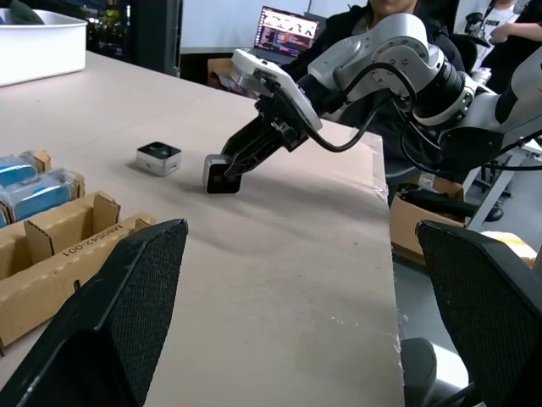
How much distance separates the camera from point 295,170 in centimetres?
47.2

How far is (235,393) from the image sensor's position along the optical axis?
190 millimetres

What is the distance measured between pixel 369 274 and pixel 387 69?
0.200 meters

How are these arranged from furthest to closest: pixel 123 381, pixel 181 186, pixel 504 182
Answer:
pixel 504 182 → pixel 181 186 → pixel 123 381

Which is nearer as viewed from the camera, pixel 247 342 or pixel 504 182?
pixel 247 342

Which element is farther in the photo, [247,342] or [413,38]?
[413,38]

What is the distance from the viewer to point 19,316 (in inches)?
7.28

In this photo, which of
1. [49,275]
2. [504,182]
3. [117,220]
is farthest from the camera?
[504,182]

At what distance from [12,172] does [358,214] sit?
34.4 centimetres

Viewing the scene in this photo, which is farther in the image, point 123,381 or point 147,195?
point 147,195

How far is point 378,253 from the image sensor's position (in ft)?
1.120

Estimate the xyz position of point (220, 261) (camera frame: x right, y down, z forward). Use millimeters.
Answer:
(-44, 47, 282)

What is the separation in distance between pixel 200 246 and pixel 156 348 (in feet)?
0.716

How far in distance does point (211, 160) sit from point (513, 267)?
0.315m

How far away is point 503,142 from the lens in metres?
0.350

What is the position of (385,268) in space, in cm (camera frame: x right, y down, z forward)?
(11.0, 6.1, 32.3)

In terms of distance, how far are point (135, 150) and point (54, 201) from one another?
0.186 meters

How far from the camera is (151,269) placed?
0.250 ft

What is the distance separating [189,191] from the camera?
0.366 meters

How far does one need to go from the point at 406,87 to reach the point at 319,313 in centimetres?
24.1

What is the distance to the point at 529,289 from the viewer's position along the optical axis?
0.206 feet

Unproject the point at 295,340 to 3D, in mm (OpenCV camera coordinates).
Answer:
(16, 94, 230)

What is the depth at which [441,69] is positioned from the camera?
329 millimetres
